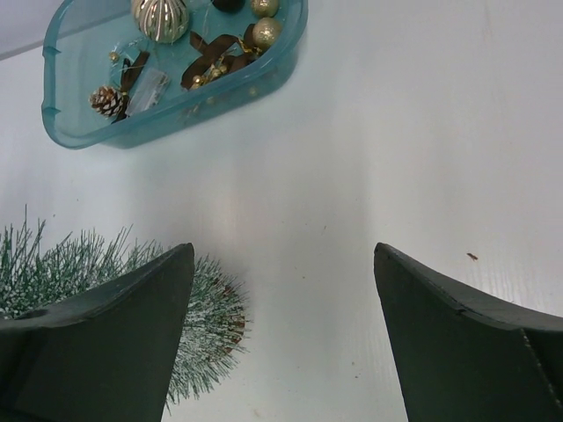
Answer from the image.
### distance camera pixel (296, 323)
36.6 cm

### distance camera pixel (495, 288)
31.0 cm

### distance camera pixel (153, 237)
45.5 cm

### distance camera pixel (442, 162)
35.2 cm

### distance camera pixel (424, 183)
35.3 cm

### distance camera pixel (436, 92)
37.0 cm

